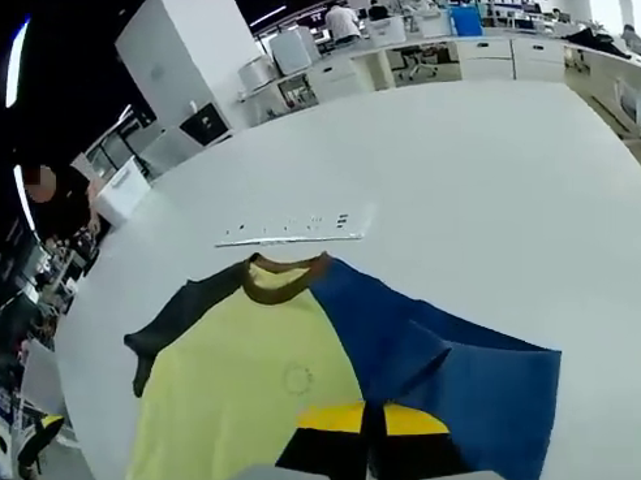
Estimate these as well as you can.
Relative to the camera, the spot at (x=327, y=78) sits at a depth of 192.7 centimeters.
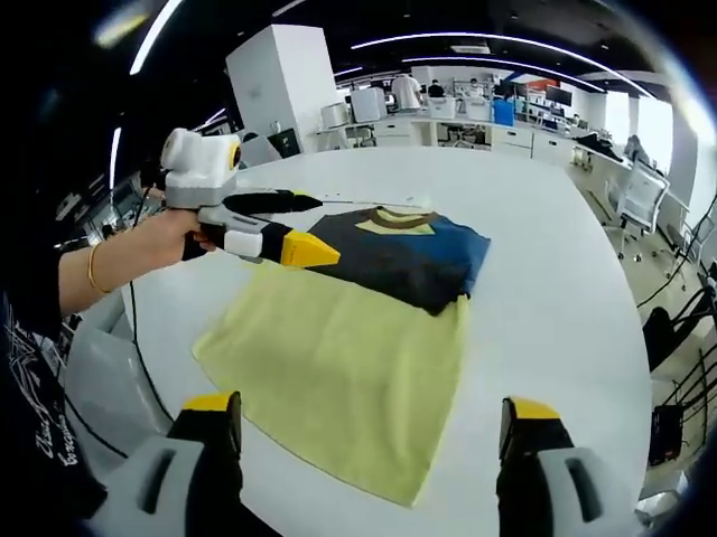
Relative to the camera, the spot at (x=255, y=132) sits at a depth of 240.6 centimeters.
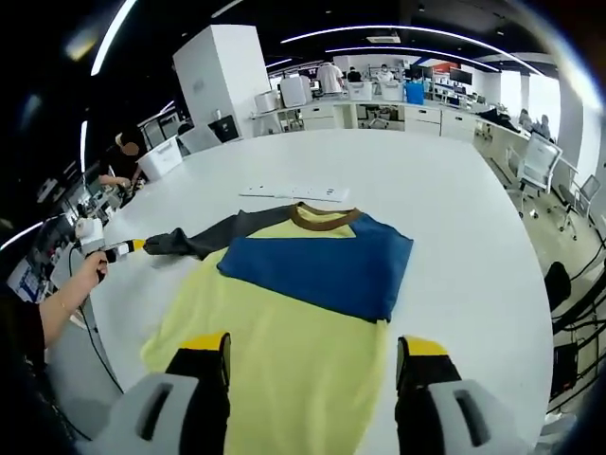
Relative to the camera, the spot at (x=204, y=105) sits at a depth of 210.8 centimeters.
